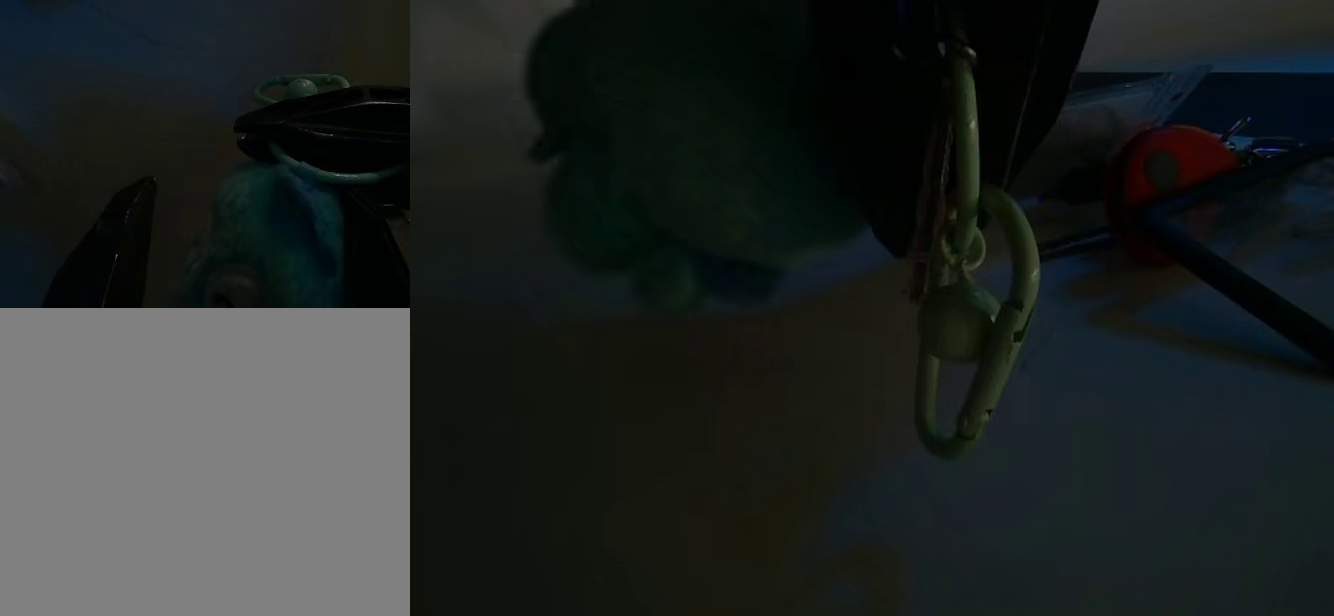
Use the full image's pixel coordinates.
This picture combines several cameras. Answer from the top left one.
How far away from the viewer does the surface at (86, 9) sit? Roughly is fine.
126 mm
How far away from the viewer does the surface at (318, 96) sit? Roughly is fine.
112 mm
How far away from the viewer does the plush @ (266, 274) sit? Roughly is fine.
91 mm
